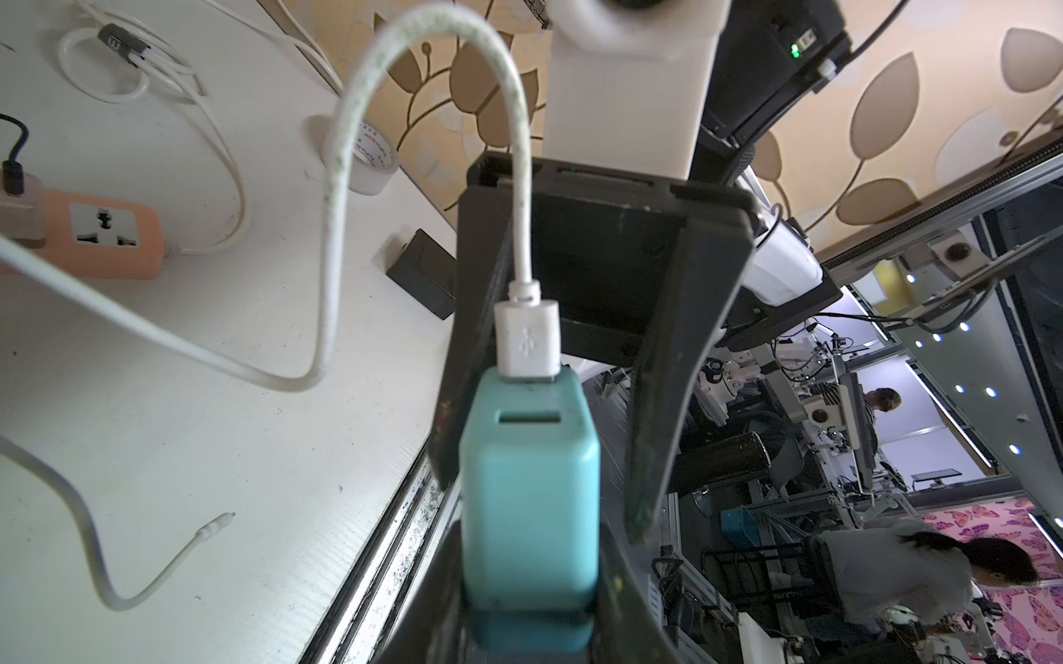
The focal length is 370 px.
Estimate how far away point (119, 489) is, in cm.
25.3
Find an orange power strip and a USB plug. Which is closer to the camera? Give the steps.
Orange power strip: at (114, 242), depth ≈ 28.1 cm
USB plug: at (527, 338), depth ≈ 9.3 cm
Comparison: 9.3 < 28.1
Closer: USB plug
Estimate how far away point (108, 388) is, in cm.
26.9
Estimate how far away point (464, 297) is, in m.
0.109
